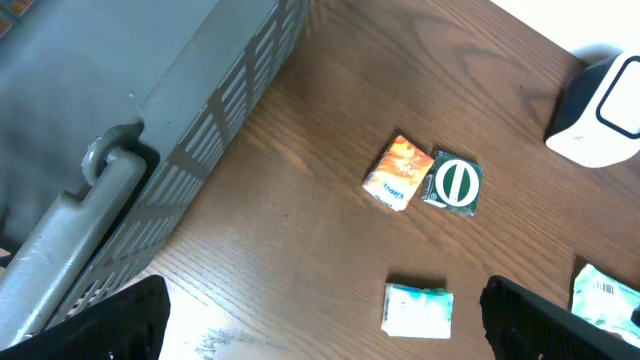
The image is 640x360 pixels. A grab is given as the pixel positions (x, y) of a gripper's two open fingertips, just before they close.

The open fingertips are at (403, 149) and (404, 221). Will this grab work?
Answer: No

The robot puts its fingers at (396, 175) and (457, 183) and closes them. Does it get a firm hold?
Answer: No

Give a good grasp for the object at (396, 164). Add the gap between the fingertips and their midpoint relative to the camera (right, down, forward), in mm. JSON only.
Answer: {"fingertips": [[420, 215], [422, 144]], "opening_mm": 88, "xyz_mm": [121, -2, 399]}

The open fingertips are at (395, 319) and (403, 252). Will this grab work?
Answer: No

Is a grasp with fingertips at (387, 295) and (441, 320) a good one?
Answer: No

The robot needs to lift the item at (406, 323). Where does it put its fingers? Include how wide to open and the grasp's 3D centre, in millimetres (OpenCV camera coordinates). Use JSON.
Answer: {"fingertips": [[409, 340], [413, 276]], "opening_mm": 72, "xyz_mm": [103, 148, 376]}

